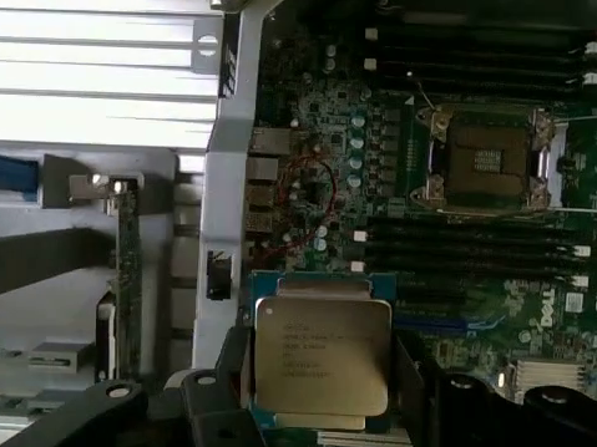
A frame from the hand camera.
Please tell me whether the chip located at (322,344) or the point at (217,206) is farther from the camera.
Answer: point at (217,206)
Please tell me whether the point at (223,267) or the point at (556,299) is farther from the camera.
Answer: point at (556,299)
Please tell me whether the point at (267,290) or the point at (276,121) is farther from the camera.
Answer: point at (276,121)
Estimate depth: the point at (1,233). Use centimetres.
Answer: 36
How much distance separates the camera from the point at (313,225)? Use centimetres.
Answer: 35
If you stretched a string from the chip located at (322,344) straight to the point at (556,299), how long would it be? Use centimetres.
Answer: 28
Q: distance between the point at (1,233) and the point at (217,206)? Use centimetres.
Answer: 25
